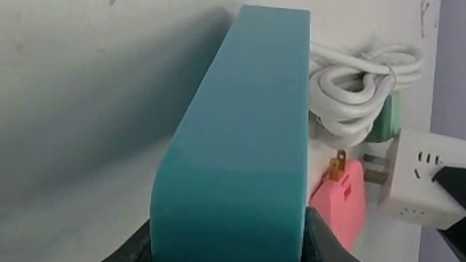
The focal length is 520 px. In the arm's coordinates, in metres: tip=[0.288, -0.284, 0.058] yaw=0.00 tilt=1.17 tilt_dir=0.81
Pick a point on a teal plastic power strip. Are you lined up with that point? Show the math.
Teal plastic power strip: pixel (228, 199)
Going straight down, the gripper lands at: (96, 191)
Error right in the image ≈ -0.037 m, after correcting for the viewing angle (in raw pixels, the point is right of the landing spot)
Error up in the image ≈ 0.016 m
Image right, in the arm's axes = (cos(yaw), sin(yaw)) = (cos(0.00), sin(0.00)) = (1.000, 0.000)
Image up, in the arm's axes = (-sin(yaw), cos(yaw)) = (0.000, 1.000)
Move = error right × image right + error up × image up = -0.037 × (1.000, 0.000) + 0.016 × (0.000, 1.000) = (-0.037, 0.016) m
Target = tip + move = (0.288, -0.284) + (-0.037, 0.016) = (0.251, -0.268) m
Distance to move = √((-0.037)² + 0.016²) = 0.040 m
Lined up (within 0.02 m)? 0.040 ≥ 0.02, so no
